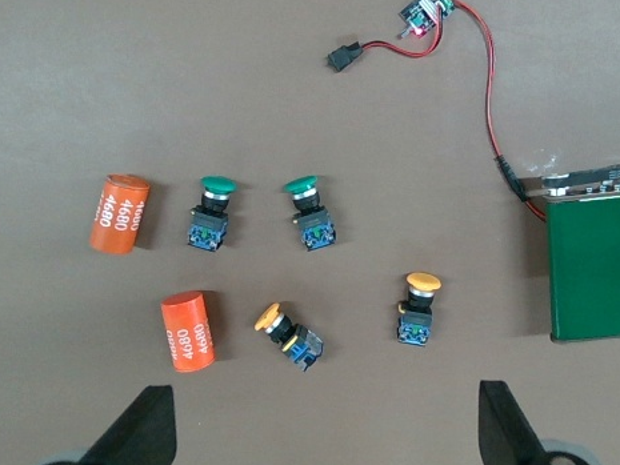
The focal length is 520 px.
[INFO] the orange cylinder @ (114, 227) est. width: 4 centimeters
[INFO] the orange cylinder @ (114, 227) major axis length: 9 centimeters
